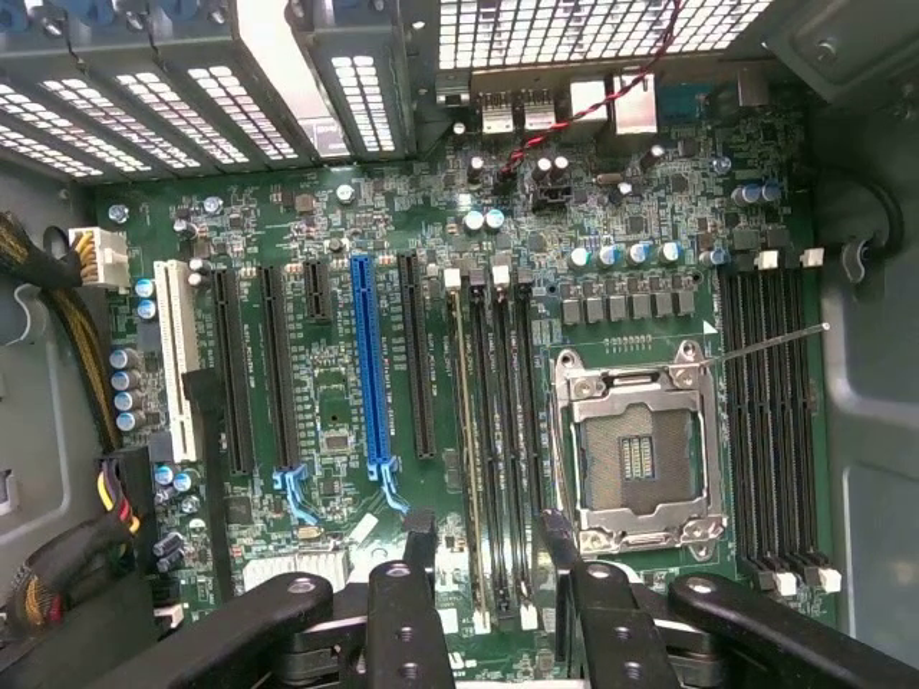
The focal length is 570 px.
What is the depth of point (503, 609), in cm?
25.3
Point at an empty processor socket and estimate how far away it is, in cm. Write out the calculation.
Position in the image: (639, 457)
Opposite edges: (630, 368), (646, 548)
Apparent size = √((646 − 630)² + (548 − 368)²) = 181 px
True size ≈ 8.2 cm
Distance from the camera = focal length × true size ÷ apparent size = 570 × 8.2 ÷ 181 = 25.8 cm
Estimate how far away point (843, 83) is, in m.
0.197
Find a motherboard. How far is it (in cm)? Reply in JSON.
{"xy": [330, 418], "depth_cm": 25.4}
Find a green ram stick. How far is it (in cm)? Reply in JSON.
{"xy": [467, 431], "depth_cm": 23.5}
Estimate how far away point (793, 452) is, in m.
0.260
